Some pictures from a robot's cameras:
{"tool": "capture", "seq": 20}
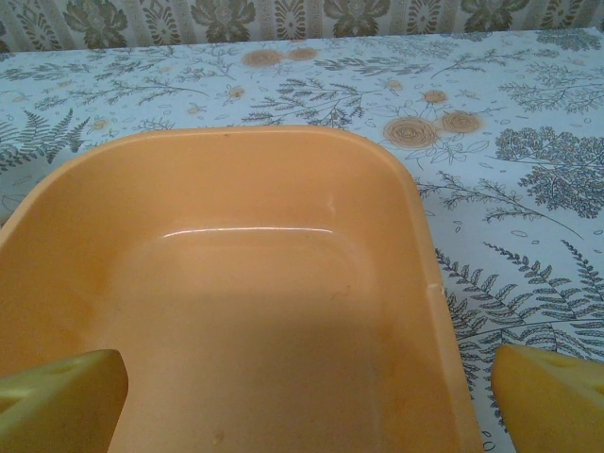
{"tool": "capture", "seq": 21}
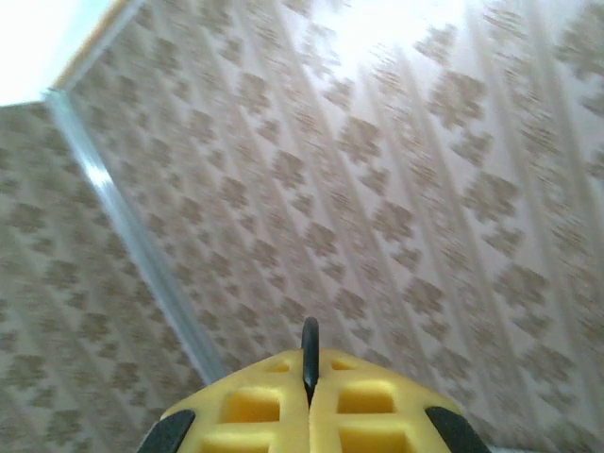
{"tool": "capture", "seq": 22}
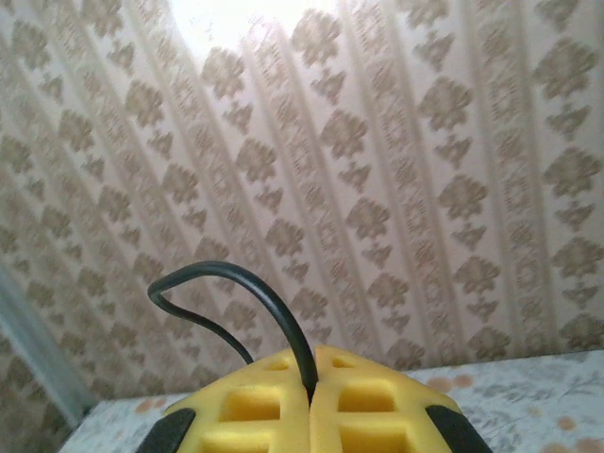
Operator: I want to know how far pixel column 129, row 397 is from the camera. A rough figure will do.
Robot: 86 cm.
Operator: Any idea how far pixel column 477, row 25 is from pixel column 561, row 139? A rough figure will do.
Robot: 19 cm.
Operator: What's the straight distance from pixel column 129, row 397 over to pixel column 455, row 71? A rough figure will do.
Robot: 94 cm.
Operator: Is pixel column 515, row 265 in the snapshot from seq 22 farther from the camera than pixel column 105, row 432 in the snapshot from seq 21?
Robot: No.
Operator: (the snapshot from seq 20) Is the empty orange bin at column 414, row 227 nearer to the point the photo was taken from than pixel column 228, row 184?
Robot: Yes.
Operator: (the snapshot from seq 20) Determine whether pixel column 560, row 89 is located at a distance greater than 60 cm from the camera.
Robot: No.
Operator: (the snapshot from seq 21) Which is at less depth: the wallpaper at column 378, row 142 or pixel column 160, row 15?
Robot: The wallpaper at column 378, row 142.
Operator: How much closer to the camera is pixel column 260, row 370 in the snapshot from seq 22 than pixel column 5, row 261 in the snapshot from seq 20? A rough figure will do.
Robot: 6 cm.
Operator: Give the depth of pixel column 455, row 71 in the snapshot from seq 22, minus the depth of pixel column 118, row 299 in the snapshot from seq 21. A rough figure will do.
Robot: -39 cm.
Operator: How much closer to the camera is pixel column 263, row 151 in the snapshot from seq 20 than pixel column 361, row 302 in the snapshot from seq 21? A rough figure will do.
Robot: 48 cm.
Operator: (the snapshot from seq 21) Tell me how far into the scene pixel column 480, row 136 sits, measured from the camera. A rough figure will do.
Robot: 46 cm.
